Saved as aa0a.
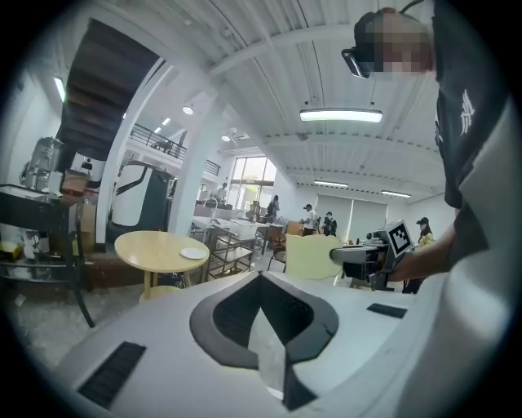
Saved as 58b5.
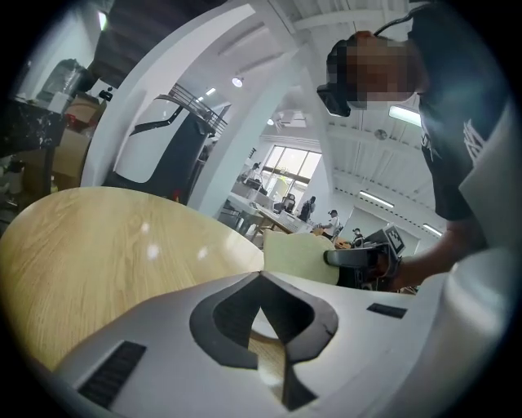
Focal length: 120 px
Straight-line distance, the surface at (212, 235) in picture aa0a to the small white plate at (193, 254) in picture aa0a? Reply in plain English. Roughly 0.77 metres in a straight line.
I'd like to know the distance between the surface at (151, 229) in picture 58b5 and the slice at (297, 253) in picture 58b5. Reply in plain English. Approximately 0.31 metres.
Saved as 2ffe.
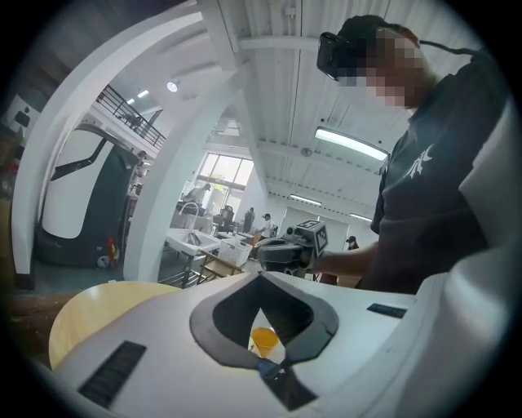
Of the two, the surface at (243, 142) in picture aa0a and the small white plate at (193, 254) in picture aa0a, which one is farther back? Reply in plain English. It would be the surface at (243, 142) in picture aa0a.
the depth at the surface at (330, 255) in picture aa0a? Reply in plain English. 0.24 metres from the camera.
